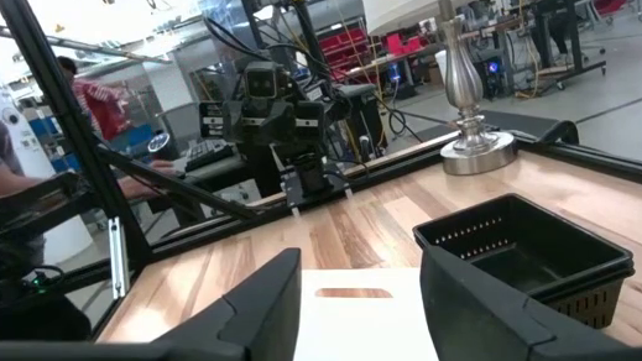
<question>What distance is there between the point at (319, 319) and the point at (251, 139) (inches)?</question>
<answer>11 in</answer>
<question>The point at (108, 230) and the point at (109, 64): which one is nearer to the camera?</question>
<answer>the point at (108, 230)</answer>
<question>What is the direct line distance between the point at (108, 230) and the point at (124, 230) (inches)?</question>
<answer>1 in</answer>
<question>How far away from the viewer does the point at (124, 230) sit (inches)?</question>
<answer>26 in</answer>
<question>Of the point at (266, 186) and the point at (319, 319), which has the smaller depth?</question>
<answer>the point at (319, 319)</answer>
